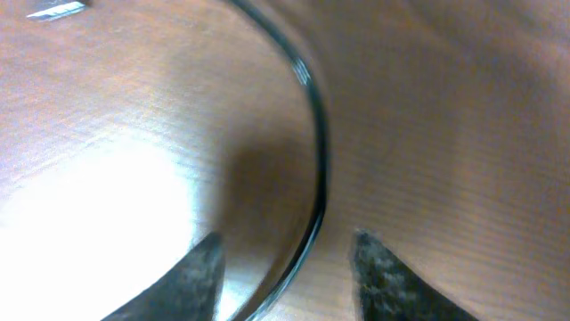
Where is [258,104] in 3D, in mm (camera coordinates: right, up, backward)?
(-9, 20, -104)

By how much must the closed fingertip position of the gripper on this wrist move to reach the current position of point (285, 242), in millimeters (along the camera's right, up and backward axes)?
(1, 3, -15)

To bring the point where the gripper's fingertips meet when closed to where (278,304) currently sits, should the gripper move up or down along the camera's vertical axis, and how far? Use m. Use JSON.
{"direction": "down", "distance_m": 0.021}

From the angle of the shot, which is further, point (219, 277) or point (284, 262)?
point (284, 262)

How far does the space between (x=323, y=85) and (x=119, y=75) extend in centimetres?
7.1

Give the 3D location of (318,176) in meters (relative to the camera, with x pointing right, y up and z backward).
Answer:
(0.014, -0.006, -0.109)

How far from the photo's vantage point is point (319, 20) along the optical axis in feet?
0.345

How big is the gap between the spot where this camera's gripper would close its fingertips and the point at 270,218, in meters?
0.019

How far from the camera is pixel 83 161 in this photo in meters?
0.099

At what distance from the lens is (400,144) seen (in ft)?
0.369

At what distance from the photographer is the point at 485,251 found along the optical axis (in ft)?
0.395

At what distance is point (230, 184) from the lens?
10.5 cm

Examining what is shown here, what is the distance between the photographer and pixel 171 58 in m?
0.100

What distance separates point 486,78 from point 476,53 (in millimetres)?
11

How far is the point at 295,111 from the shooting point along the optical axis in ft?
0.349

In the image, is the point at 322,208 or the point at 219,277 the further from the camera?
the point at 322,208

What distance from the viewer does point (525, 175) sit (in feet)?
0.395

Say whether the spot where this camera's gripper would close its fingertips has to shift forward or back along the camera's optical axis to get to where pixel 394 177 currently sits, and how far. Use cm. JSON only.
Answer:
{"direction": "forward", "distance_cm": 1.8}

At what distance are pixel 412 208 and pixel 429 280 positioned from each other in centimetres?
3.2

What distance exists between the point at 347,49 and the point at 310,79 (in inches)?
0.72

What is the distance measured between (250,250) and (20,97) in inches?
3.68

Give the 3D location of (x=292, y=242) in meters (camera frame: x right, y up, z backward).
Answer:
(0.004, -0.032, -0.110)

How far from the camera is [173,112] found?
0.331 feet

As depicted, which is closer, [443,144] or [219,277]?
[219,277]
